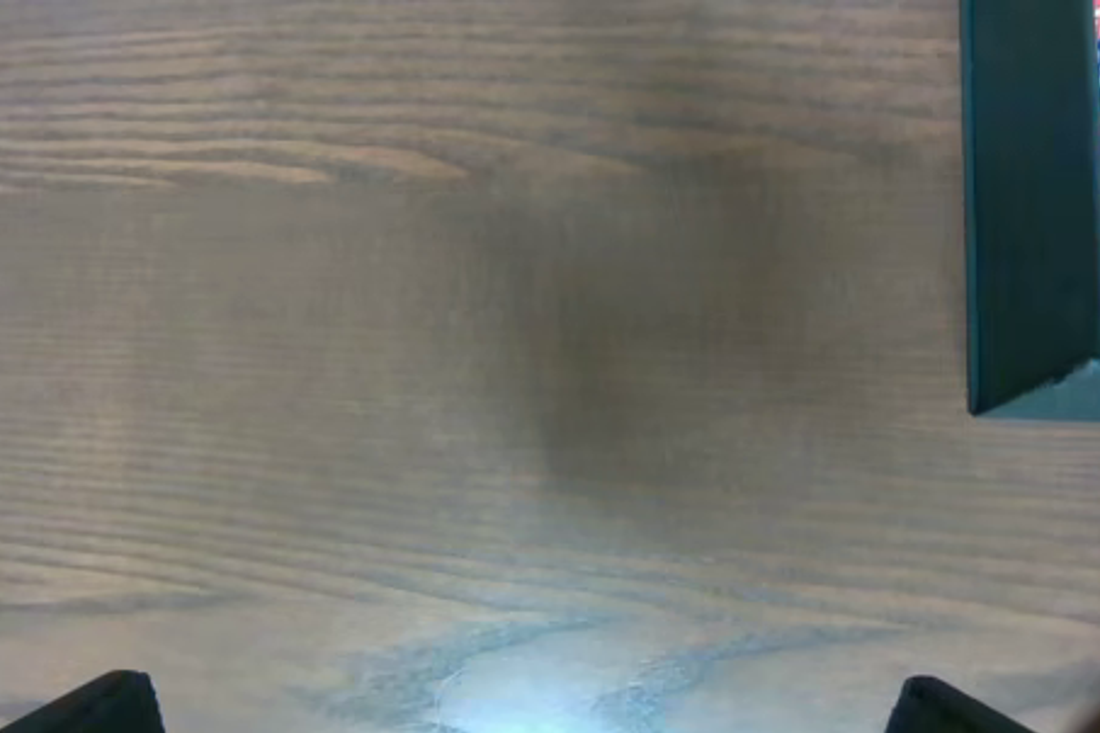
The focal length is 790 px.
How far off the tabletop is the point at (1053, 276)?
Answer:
55 millimeters.
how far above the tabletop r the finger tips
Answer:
208 millimeters.
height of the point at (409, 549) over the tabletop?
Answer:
0 millimeters.
